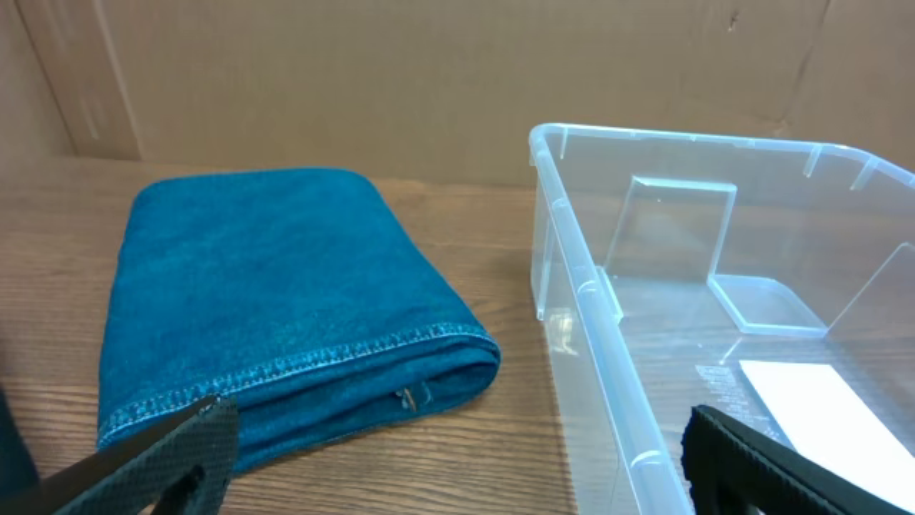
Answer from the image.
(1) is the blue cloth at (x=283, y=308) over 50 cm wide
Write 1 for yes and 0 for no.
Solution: 0
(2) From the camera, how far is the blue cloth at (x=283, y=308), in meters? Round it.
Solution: 0.28
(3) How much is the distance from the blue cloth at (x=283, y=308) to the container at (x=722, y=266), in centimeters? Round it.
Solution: 38
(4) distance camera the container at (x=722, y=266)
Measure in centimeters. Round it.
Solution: 43
